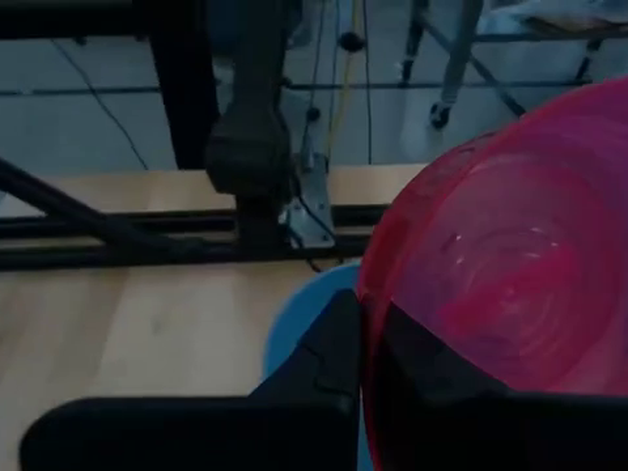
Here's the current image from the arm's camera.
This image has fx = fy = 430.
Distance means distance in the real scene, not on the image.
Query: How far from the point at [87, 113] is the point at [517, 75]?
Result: About 2.649 meters apart.
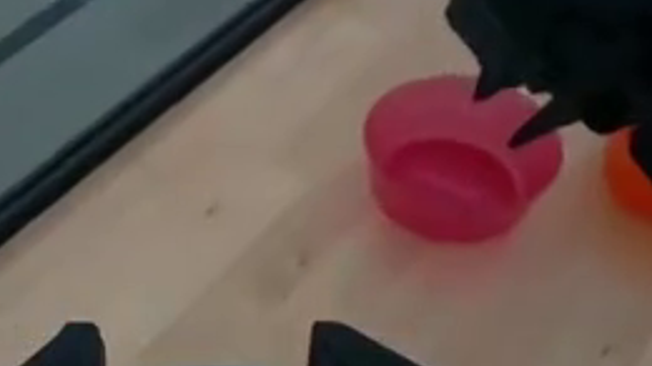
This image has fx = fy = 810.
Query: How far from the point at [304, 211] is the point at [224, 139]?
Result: About 0.088 meters apart.
